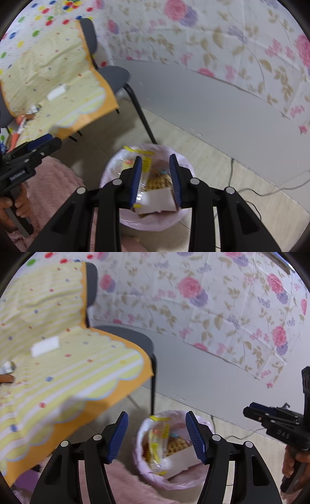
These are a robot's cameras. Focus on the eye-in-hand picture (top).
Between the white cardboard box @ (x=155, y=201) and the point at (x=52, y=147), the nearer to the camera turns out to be the point at (x=52, y=147).
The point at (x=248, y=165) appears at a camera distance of 499 mm.
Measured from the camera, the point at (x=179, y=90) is 559 mm away.
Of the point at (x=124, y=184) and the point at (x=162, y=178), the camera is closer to the point at (x=124, y=184).
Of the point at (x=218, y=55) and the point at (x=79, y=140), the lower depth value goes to the point at (x=218, y=55).
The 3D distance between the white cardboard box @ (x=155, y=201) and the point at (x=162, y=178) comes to 86 mm.
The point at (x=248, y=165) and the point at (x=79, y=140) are 1167 mm apart.
